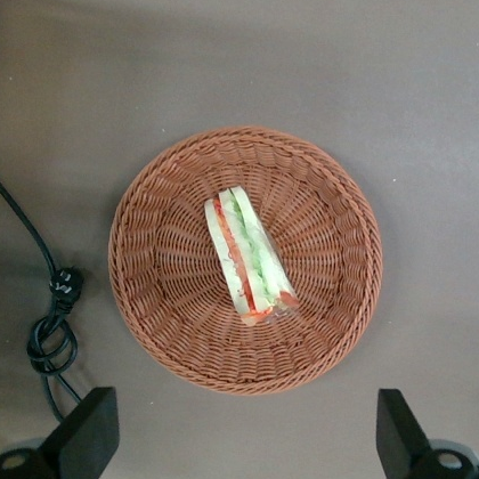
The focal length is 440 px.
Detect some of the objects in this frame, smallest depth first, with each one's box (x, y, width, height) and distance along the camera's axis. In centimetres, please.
1. wrapped sandwich: [204, 187, 95, 139], 42.5 cm
2. brown wicker basket: [109, 127, 273, 268], 52.5 cm

